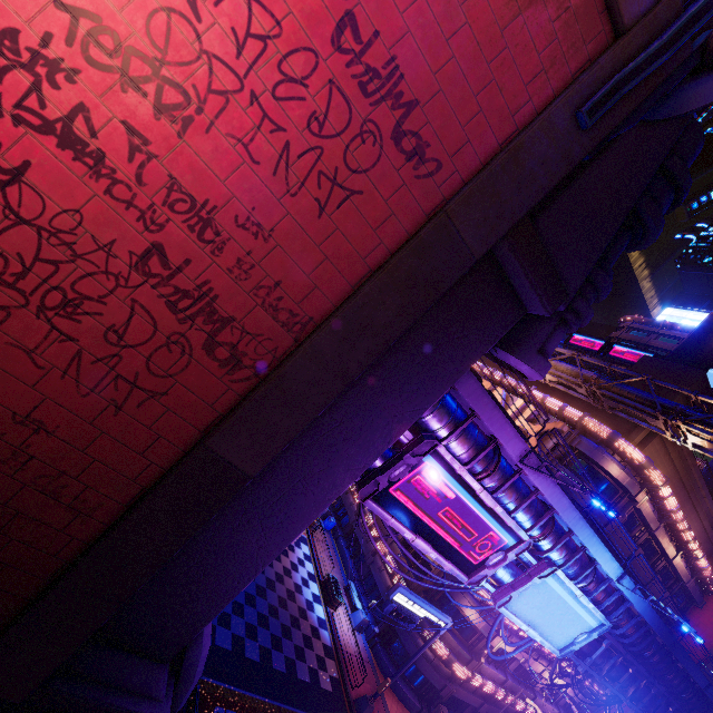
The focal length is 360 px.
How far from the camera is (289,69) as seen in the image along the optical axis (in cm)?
557

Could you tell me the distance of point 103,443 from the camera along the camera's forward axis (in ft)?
20.7

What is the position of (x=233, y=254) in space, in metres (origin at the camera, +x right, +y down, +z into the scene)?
(-2.10, -1.74, 6.09)

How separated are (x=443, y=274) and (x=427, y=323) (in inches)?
69.2

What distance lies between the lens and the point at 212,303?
244 inches

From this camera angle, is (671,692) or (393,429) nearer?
(393,429)

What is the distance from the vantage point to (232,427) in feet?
21.8

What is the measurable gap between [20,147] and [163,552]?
7.03 metres

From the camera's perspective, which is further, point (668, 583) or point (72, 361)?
point (668, 583)

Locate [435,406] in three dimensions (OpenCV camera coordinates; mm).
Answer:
(2468, 1558, 11203)

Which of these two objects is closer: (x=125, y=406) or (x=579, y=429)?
(x=125, y=406)

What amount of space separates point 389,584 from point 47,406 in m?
29.0

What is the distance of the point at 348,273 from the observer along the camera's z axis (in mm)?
6785

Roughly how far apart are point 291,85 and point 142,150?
8.23 ft

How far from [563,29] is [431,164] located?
3.55m

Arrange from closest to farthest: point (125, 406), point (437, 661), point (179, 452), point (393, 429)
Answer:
1. point (125, 406)
2. point (179, 452)
3. point (393, 429)
4. point (437, 661)

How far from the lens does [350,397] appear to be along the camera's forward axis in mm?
8547

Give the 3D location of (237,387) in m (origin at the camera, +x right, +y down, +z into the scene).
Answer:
(-2.25, 0.58, 6.77)

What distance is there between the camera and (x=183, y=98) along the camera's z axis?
527 cm

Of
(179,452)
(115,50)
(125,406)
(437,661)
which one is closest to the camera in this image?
(115,50)

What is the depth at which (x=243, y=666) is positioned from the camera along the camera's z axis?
16688 millimetres

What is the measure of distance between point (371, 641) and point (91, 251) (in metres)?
30.5

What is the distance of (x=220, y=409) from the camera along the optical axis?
6.79 m
